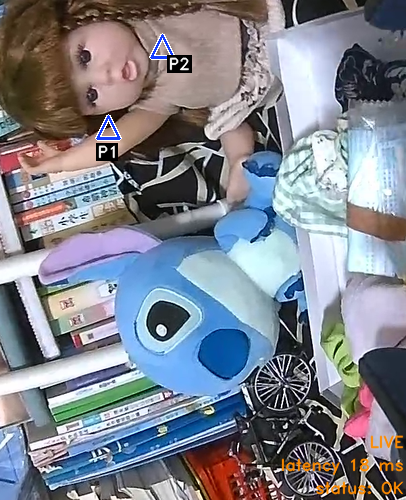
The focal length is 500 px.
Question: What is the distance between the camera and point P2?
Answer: 32.8 cm

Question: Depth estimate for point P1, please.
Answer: 35.1 cm

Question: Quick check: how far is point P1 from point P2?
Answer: 6.9 cm

